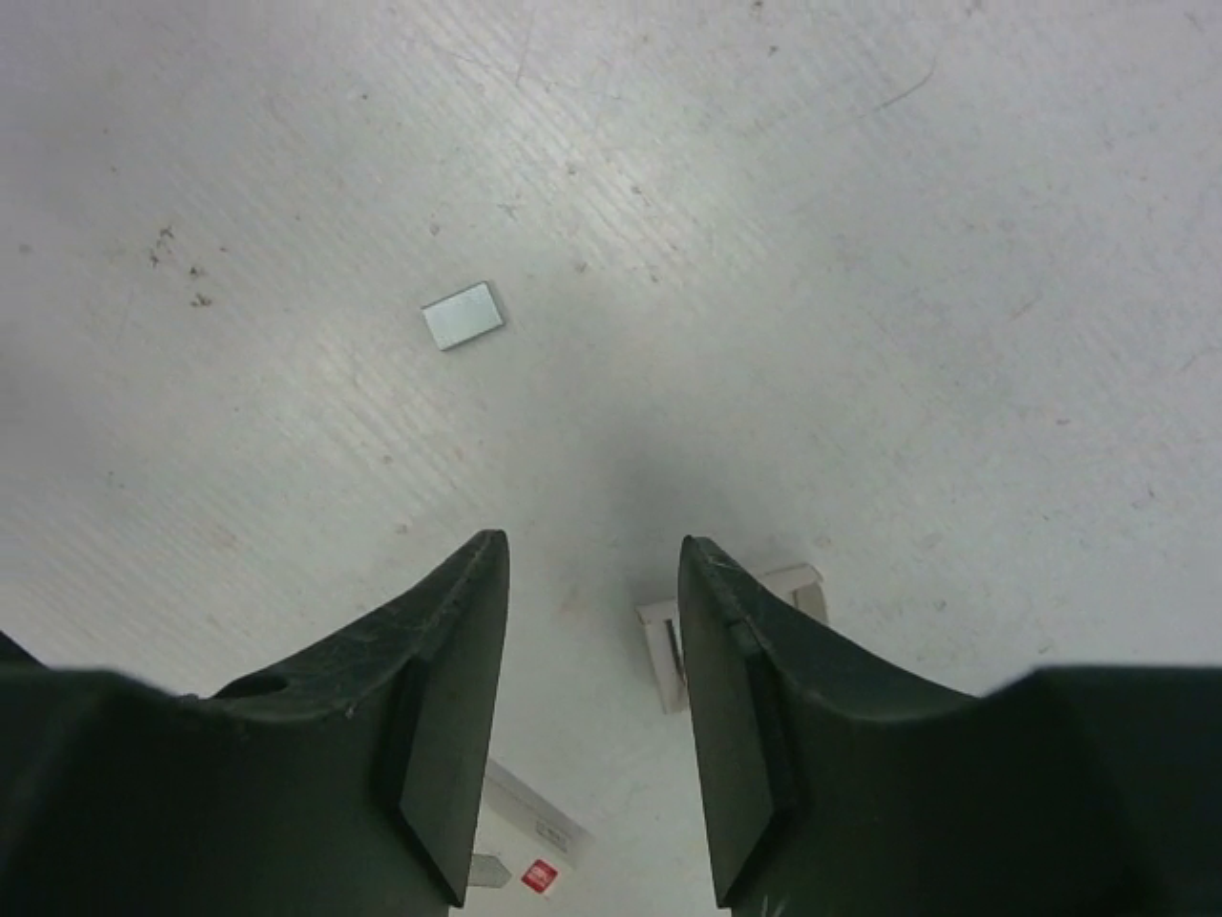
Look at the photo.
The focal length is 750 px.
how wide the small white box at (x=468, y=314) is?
Roughly 1.2 cm.
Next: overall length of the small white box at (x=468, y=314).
Roughly 1.9 cm.
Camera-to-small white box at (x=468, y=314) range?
Roughly 19.9 cm.
